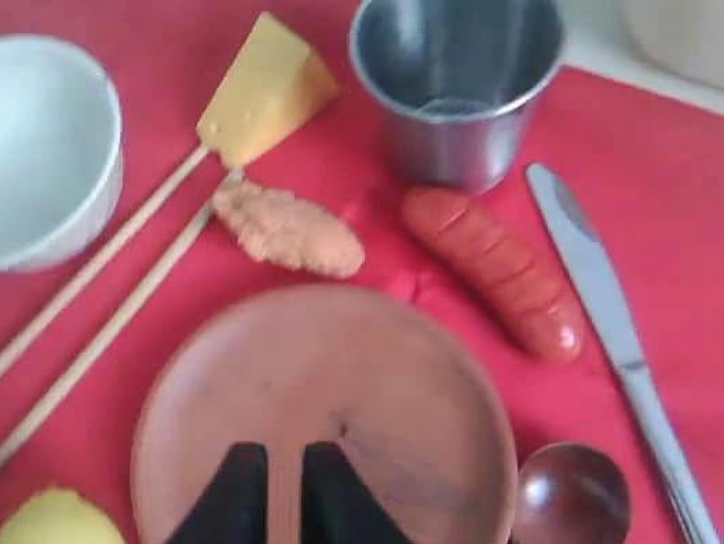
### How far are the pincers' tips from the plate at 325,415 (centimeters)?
The gap is 16.2cm.

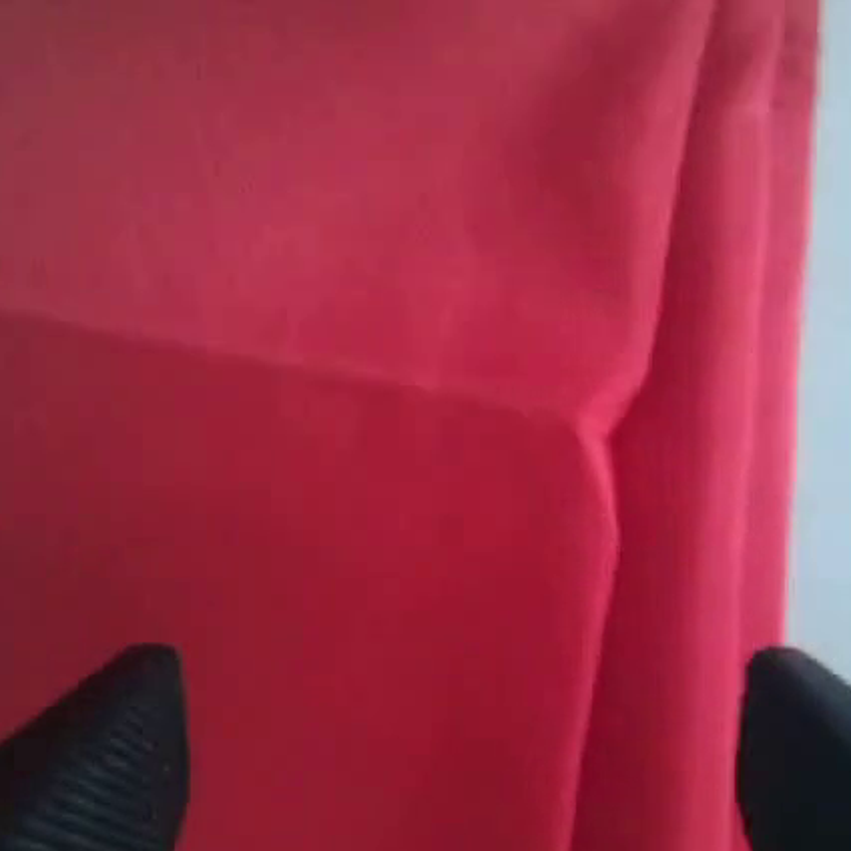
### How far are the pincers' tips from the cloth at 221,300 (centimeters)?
The gap is 9.6cm.

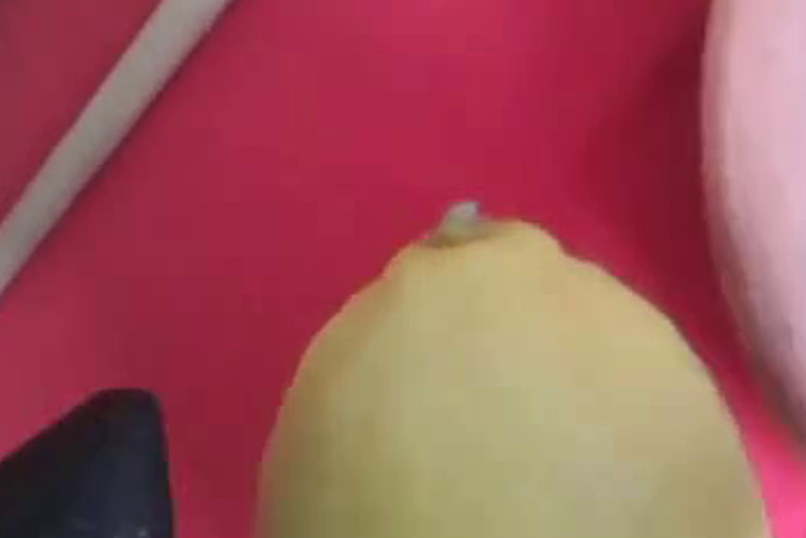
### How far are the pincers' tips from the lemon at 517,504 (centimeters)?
The gap is 1.6cm.

